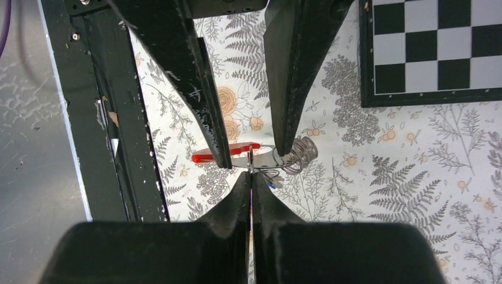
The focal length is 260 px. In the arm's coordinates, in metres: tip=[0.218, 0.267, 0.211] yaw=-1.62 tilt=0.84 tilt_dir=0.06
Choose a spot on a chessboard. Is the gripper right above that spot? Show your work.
Chessboard: pixel (431, 47)
Where the gripper would land: (272, 151)
Offset right in the picture: about 0.189 m
Offset up in the picture: about 0.126 m
Picture right, in the arm's axes = (cos(yaw), sin(yaw)) = (cos(-1.62), sin(-1.62)) = (-0.049, -0.999)
Picture up, in the arm's axes = (-sin(yaw), cos(yaw)) = (0.999, -0.049)
Move = offset right * picture right + offset up * picture up = 0.189 * (-0.049, -0.999) + 0.126 * (0.999, -0.049) = (0.117, -0.195) m
Target = tip + move = (0.218, 0.267) + (0.117, -0.195) = (0.335, 0.072) m
Distance to move = sqrt(0.117^2 + (-0.195)^2) = 0.227 m
Lined up (within 0.02 m)? 0.227 >= 0.02, so no
